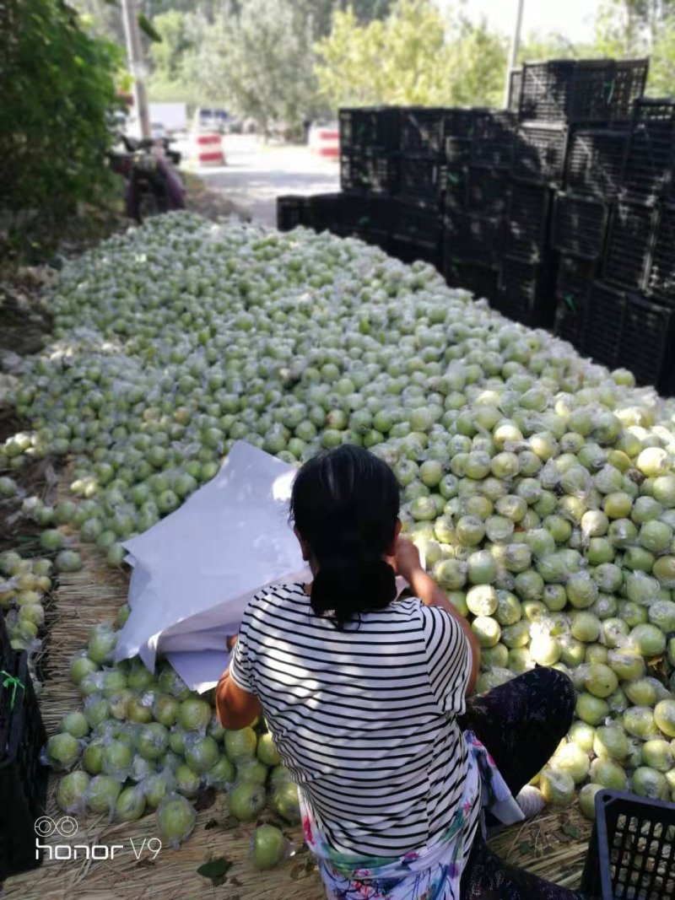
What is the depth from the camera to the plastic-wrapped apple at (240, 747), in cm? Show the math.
Edge pixels: (239, 729), (239, 763)
Actual size across the view ≈ 11.5 cm
Size in the image = 763 − 729 = 34 px
Focal length ≈ 680 px
Depth = focal length × actual size / size in the image = 680 × 11.5 / 34 = 230.0 cm
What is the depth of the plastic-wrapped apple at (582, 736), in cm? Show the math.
Edge pixels: (568, 734), (593, 750)
Actual size across the view ≈ 9.9 cm
Size in the image = √((593 − 568)² + (750 − 734)²) = 30 px
Depth = focal length × actual size / size in the image = 680 × 9.9 / 30 = 224.4 cm
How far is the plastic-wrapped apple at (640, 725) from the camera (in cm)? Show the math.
Edge pixels: (622, 725), (656, 725)
Actual size across the view ≈ 11.1 cm
Size in the image = 656 − 622 = 34 px
Depth = focal length × actual size / size in the image = 680 × 11.1 / 34 = 222.0 cm
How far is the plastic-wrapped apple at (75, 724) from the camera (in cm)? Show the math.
Edge pixels: (59, 726), (89, 726)
Actual size across the view ≈ 11.0 cm
Size in the image = 89 − 59 = 30 px
Depth = focal length × actual size / size in the image = 680 × 11.0 / 30 = 249.3 cm
